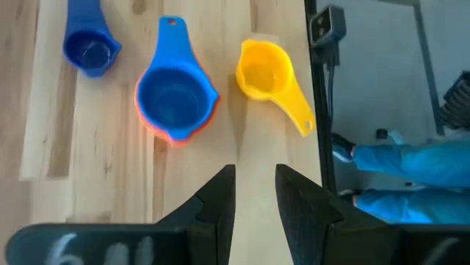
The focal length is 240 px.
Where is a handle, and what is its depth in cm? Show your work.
Pixel: (289, 99)
Opposite edges: (284, 90), (314, 129)
Apparent size = sqrt((314 - 284)**2 + (129 - 90)**2) = 49 px
Physical size ~ 6.7 cm
Distance = focal length * physical size / apparent size = 240 * 6.7 / 49 = 32.8 cm
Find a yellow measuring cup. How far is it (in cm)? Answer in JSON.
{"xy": [266, 80], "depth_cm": 33.2}
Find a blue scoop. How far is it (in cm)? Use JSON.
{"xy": [92, 48], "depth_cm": 28.0}
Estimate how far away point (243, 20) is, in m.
0.351
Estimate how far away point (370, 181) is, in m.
1.333
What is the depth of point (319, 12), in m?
0.347
